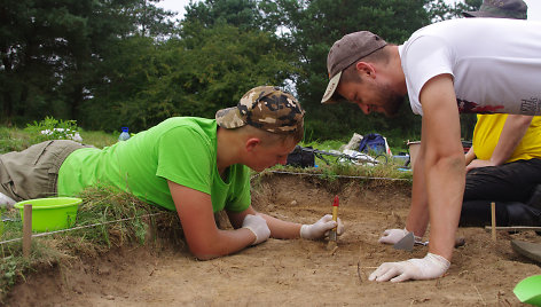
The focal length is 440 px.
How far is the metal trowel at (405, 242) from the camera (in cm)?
234.4
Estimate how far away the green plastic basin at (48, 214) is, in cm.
191.6
